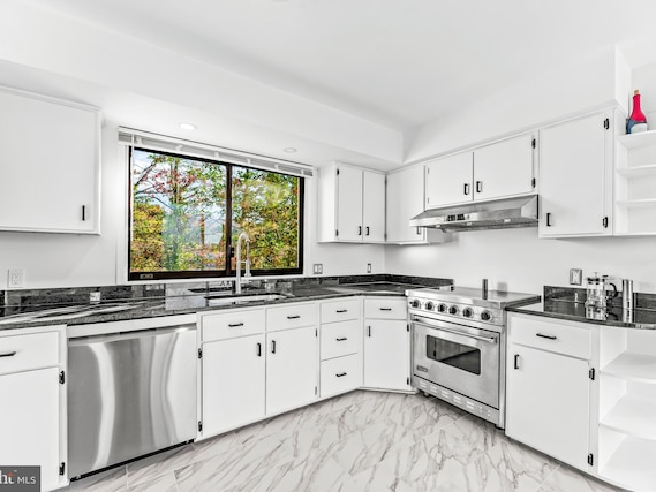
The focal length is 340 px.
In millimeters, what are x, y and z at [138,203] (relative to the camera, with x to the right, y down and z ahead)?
(-1529, -345, 2751)

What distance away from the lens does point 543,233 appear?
2.53 meters

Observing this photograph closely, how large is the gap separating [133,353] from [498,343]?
2.43 m

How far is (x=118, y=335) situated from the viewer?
2016mm

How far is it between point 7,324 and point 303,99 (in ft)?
7.79

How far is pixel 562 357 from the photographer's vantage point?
2101 mm

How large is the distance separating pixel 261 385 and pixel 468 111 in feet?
9.36

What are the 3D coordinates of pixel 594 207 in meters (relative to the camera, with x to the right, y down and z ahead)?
(1.78, -0.25, 2.27)

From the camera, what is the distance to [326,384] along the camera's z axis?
2963 mm

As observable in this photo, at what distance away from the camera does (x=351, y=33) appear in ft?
6.62

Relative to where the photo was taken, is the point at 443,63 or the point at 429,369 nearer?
the point at 443,63

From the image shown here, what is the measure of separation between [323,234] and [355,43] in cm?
191

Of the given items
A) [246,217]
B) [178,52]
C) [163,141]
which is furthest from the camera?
[246,217]

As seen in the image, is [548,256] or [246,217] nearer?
[548,256]

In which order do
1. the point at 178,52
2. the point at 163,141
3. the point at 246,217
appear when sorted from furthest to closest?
the point at 246,217 → the point at 163,141 → the point at 178,52

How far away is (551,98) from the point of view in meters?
2.41

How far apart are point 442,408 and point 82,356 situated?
2.64m

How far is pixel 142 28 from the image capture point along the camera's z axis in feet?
6.41

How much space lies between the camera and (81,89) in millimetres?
1987

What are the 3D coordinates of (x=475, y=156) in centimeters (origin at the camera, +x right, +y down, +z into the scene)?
(129, -79, 297)

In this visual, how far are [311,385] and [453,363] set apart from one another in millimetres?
1189

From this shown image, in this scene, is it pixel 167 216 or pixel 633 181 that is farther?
pixel 167 216

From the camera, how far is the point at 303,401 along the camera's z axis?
9.24 ft
